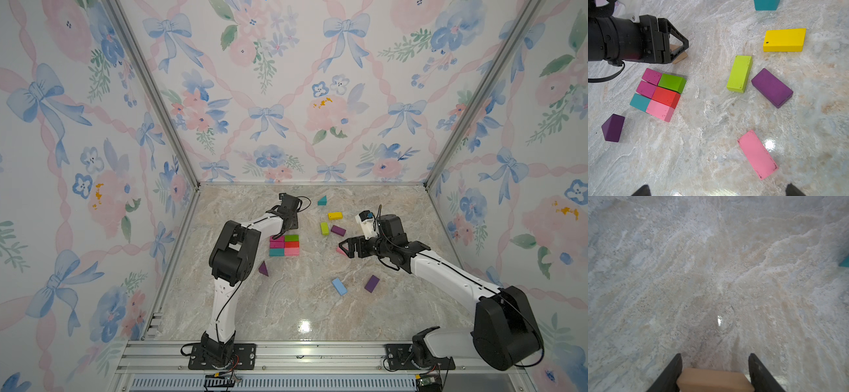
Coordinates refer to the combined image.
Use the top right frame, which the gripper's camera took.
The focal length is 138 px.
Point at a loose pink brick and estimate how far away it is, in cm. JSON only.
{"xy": [757, 154], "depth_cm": 19.2}
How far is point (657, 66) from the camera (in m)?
0.348
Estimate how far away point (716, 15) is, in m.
0.319
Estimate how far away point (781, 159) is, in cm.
19.3
